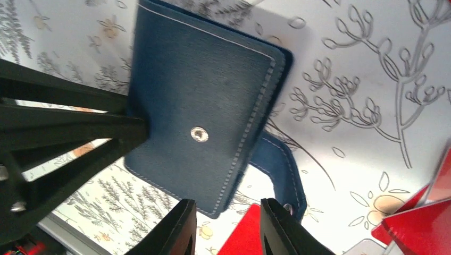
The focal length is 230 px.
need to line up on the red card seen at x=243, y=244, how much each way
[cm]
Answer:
Approximately 0.9 cm right and 6.7 cm down.
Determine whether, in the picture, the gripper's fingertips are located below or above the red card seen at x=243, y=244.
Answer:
The gripper's fingertips appear above the red card seen at x=243, y=244 in the picture.
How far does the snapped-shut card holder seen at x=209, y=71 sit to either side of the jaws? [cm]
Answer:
Just about 1.1 cm left.
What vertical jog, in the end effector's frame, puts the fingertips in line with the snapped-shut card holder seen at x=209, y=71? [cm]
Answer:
The gripper should go 5.1 cm up.
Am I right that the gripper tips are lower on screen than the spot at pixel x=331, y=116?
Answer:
Yes.
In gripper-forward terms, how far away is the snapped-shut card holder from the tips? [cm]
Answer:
3.2 cm from the fingertips.
